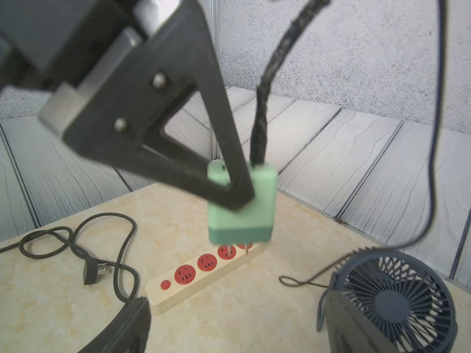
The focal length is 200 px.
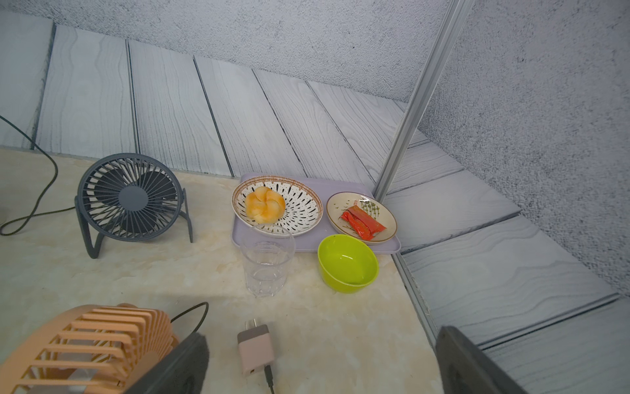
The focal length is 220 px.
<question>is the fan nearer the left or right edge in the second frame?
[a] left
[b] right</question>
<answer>a</answer>
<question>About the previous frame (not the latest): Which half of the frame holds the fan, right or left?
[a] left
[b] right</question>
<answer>b</answer>
